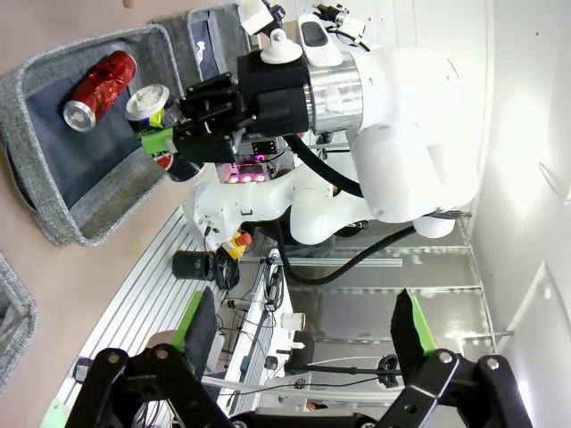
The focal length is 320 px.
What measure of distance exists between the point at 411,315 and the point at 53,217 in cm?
35.0

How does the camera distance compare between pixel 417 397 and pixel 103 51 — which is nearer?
pixel 417 397

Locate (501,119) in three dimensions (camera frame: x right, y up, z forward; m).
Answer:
(2.064, 0.956, 2.561)

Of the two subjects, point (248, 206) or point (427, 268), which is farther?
point (427, 268)

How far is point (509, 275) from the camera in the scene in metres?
2.53

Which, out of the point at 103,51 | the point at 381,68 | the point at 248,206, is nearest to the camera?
the point at 381,68

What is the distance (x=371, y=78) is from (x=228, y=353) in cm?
97.6

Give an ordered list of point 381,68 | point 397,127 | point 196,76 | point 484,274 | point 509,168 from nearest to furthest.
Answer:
point 381,68, point 397,127, point 196,76, point 509,168, point 484,274

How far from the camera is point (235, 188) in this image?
3.010ft

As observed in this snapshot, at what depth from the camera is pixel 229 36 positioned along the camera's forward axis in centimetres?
71.8

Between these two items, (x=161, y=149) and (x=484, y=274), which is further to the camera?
(x=484, y=274)

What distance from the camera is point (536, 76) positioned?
1779mm

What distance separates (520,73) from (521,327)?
2.19 m

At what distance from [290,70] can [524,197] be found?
282.4 centimetres

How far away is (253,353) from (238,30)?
3.398ft

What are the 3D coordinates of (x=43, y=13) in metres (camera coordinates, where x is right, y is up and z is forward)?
(-0.313, 0.261, 0.264)

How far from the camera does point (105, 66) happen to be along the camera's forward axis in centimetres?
36.6

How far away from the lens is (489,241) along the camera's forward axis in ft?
10.04

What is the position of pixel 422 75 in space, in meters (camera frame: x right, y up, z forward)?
(0.141, 0.150, 0.299)

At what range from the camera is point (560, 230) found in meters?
1.70

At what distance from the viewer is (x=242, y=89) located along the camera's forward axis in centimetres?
29.5

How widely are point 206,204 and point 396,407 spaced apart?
88.2cm

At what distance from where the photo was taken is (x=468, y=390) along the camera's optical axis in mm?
87
